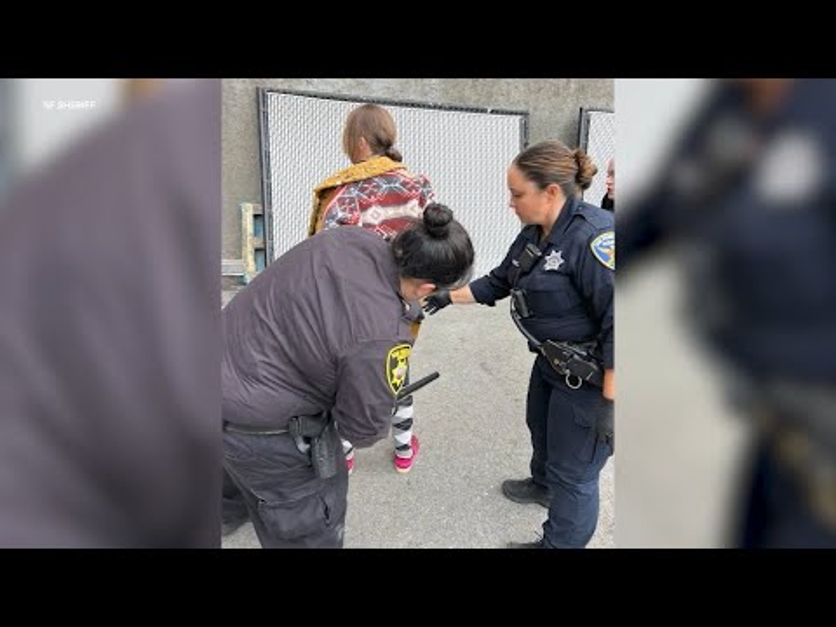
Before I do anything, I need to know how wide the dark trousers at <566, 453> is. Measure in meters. 0.31 m
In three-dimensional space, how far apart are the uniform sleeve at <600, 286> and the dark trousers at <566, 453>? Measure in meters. 0.69 m
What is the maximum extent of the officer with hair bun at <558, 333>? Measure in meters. 1.49 m
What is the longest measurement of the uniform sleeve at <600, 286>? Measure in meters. 0.46 m
